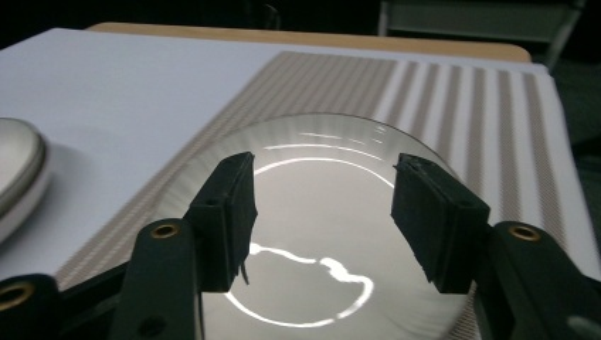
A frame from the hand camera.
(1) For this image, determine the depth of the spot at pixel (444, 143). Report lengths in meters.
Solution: 0.238 m
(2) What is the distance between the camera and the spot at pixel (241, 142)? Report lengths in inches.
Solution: 9.6 in
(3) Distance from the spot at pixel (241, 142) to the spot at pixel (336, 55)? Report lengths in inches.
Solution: 7.6 in
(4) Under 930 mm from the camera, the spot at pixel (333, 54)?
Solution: Yes
